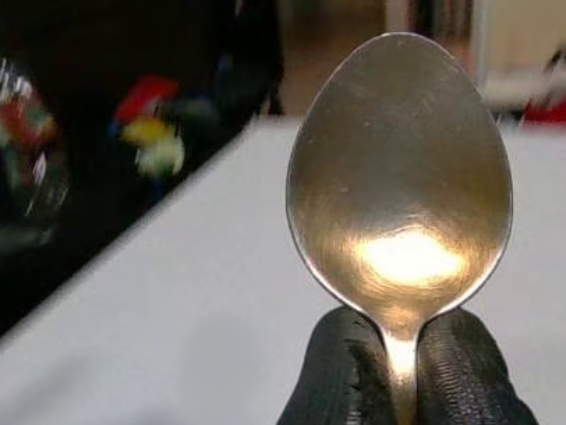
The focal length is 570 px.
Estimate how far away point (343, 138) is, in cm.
11.3
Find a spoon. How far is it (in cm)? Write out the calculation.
Location: (400, 184)
Opposite edges: (323, 286), (512, 188)
Size in the image = √((512 - 323)² + (286 - 188)²) = 213 px
True size ≈ 4.2 cm
Depth = focal length × true size / size in the image = 570 × 4.2 / 213 = 11.2 cm
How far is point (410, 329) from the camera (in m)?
0.103
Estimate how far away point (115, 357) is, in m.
0.329
